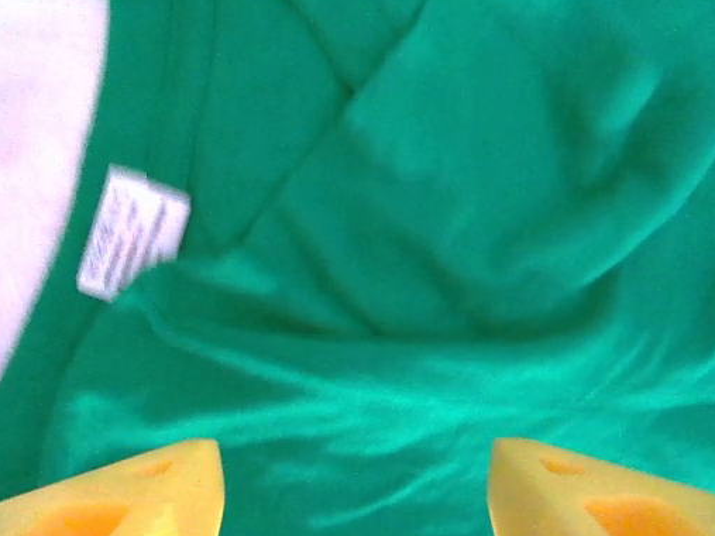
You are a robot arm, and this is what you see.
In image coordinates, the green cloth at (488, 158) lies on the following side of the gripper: right.
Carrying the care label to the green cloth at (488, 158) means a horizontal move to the right in the frame.
